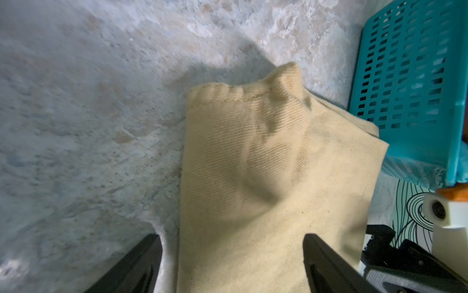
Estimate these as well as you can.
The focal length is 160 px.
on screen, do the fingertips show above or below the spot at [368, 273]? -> above
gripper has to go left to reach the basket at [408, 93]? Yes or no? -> no
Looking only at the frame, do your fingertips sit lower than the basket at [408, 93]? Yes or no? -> yes
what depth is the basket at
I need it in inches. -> 7.4
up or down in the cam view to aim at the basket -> up
